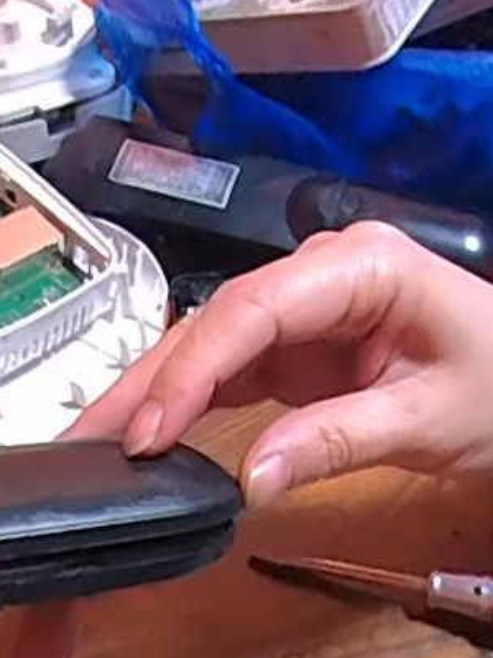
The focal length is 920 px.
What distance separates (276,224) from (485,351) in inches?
7.12

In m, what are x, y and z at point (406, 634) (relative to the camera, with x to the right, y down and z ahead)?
(0.050, 0.095, 0.283)

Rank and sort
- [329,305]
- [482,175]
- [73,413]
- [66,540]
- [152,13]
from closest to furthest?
[66,540], [329,305], [73,413], [152,13], [482,175]

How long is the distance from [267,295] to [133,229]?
0.209 m

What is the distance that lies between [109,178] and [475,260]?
0.162 m

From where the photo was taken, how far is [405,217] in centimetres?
39.9

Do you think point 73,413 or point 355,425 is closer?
point 355,425

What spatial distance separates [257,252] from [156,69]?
14.8 centimetres

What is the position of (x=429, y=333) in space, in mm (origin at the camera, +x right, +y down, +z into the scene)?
(43, 1, 219)

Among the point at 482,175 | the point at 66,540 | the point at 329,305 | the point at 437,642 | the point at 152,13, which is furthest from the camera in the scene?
the point at 482,175

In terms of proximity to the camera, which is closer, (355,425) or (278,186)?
(355,425)

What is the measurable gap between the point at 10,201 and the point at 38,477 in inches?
9.64

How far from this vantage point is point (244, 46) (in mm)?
453

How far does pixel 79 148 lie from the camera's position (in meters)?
0.416

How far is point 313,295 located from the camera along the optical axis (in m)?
0.202

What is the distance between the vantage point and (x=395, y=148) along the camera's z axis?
0.449 meters

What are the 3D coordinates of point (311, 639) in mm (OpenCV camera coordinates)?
(20, 96, 282)

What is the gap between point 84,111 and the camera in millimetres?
472

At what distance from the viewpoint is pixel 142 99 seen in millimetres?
497

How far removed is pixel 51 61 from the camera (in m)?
0.473

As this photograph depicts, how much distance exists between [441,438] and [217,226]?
0.644 ft

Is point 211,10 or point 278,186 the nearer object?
point 278,186

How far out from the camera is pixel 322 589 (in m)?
0.298
